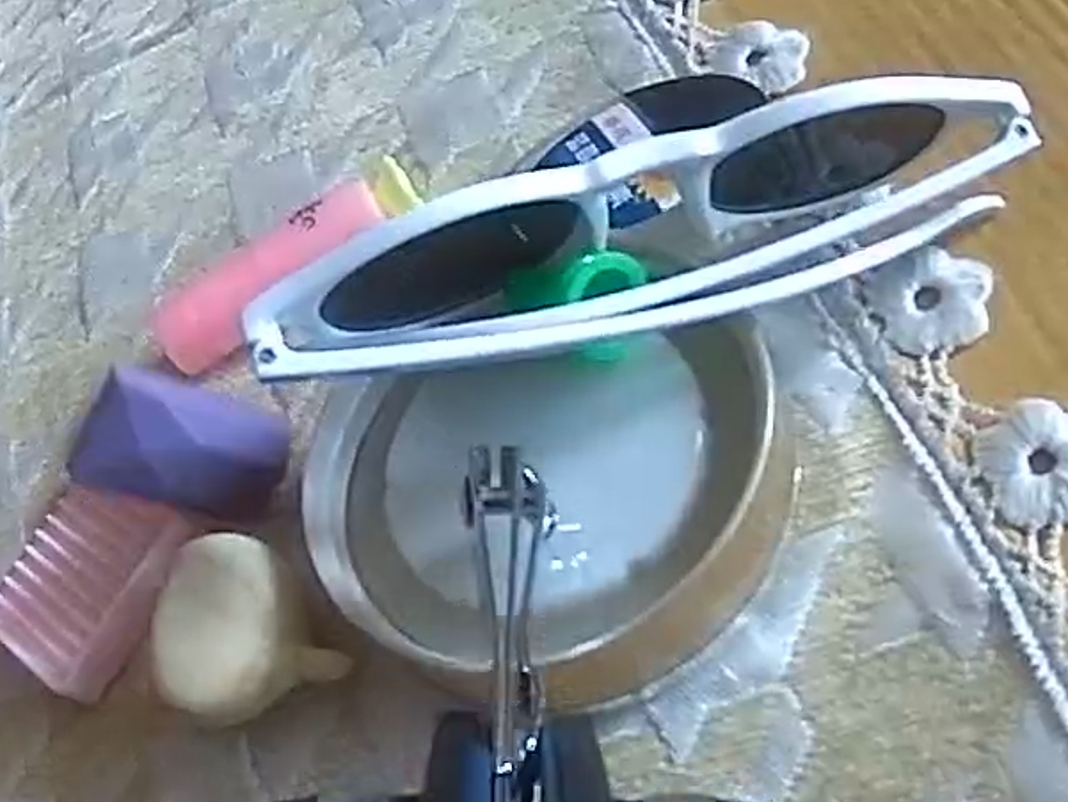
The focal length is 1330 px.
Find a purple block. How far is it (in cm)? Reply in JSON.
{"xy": [155, 436], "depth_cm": 23.6}
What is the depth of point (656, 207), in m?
0.19
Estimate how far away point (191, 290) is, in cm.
25.8
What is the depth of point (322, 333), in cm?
18.5
